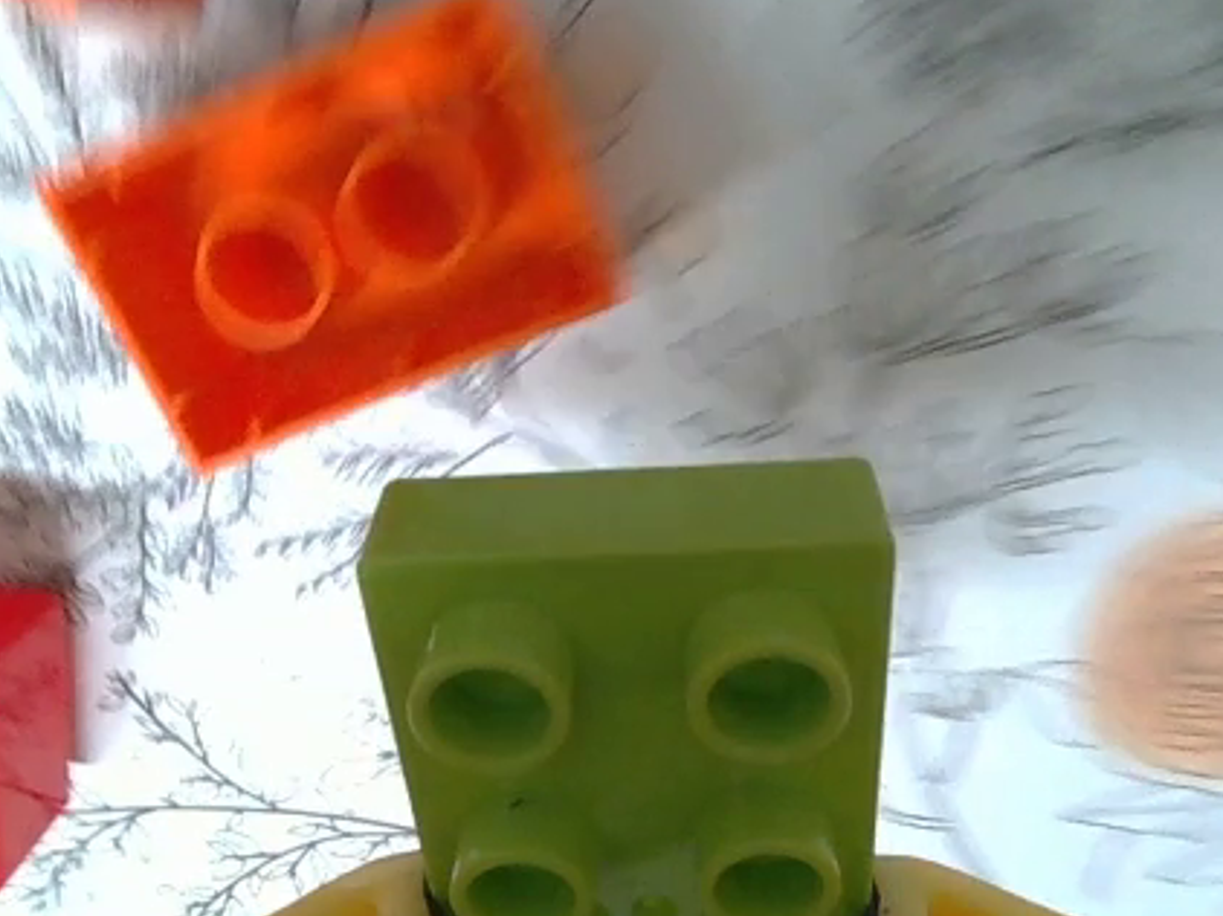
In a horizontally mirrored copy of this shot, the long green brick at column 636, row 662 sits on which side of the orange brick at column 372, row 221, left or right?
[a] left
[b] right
a

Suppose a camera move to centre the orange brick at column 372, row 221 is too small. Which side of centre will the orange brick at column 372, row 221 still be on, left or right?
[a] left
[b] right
a

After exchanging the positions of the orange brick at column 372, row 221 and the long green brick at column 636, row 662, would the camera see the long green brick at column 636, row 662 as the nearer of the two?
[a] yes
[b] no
b

